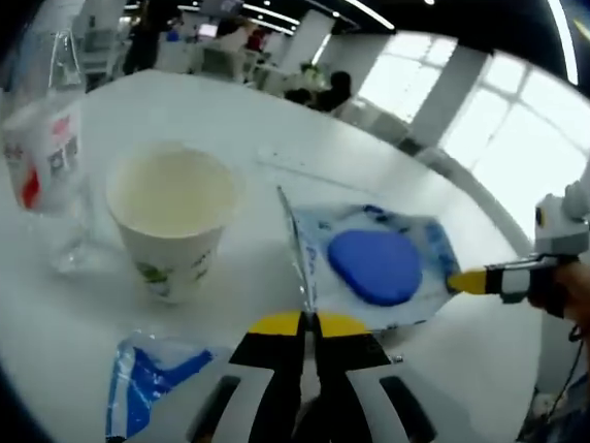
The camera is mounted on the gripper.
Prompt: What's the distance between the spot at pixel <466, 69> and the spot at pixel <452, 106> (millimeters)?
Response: About 653 mm apart.

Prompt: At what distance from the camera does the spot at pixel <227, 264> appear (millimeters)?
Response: About 163 mm.

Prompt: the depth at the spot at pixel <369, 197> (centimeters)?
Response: Approximately 37.3 cm.

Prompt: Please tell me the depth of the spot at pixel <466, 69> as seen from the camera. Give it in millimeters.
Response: 1641 mm from the camera.

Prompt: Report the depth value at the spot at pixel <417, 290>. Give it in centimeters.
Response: It's 17.8 cm away.

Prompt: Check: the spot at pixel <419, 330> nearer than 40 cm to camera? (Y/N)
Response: Y

